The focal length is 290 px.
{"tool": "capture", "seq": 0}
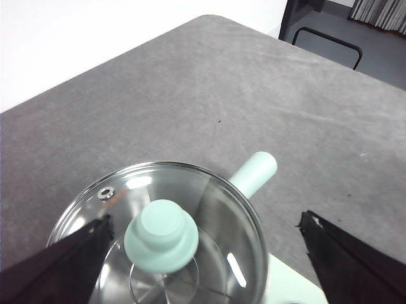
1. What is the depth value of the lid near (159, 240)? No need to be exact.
Approx. 0.18 metres.
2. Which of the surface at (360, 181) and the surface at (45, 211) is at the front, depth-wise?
The surface at (45, 211).
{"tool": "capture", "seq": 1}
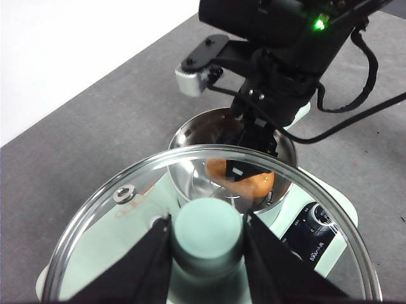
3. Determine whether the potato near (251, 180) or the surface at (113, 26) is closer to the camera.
The potato near (251, 180).
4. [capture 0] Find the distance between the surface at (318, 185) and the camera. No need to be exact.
Approx. 0.45 metres.
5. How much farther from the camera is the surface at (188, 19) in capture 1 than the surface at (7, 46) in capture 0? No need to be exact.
0.32 metres.
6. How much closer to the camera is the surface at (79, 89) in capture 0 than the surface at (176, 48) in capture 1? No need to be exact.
0.15 metres.
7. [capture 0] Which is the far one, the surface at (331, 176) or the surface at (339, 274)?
The surface at (331, 176).
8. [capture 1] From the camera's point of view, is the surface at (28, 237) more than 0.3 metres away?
Yes.
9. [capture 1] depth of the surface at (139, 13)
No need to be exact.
Approx. 0.63 metres.
